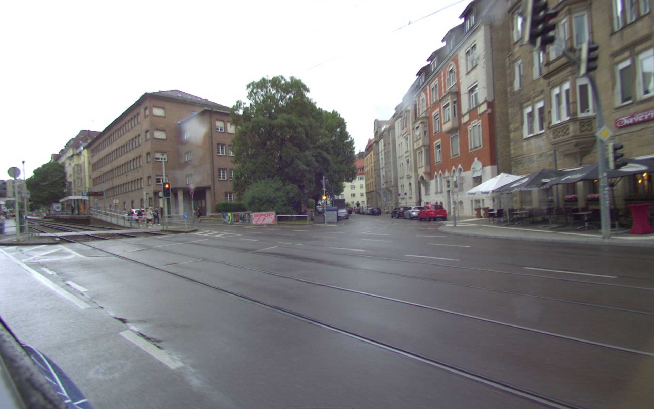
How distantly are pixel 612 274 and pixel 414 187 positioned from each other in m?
44.8

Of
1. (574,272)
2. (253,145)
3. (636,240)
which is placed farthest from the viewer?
(253,145)

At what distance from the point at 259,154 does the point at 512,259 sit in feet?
100

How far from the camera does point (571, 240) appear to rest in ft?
37.4

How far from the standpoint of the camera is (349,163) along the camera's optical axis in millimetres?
65398

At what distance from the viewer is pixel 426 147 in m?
43.3

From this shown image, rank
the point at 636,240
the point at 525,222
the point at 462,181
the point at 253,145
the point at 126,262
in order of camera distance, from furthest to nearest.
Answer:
1. the point at 253,145
2. the point at 462,181
3. the point at 525,222
4. the point at 636,240
5. the point at 126,262

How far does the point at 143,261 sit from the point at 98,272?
4.95 ft

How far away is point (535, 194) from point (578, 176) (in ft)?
33.4

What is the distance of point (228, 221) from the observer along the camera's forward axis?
1145 inches

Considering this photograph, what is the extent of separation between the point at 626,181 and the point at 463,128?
17.9 metres

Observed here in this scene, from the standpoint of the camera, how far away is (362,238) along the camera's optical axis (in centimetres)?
1414

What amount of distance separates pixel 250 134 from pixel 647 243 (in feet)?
98.7

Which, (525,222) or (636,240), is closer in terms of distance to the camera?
(636,240)

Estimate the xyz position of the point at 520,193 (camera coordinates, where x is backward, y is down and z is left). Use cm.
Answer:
(-2436, -68, -1422)

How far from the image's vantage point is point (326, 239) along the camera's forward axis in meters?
14.7

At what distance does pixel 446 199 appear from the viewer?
38262mm

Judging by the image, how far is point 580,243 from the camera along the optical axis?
1106 centimetres

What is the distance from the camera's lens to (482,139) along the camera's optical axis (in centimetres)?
2939

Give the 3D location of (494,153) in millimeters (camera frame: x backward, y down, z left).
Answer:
(-28204, -3996, -14340)

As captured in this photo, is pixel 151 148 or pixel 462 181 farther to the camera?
pixel 151 148

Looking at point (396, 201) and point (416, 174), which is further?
point (396, 201)

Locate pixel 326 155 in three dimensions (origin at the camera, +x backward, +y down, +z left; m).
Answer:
(-36.79, -5.07, -0.45)
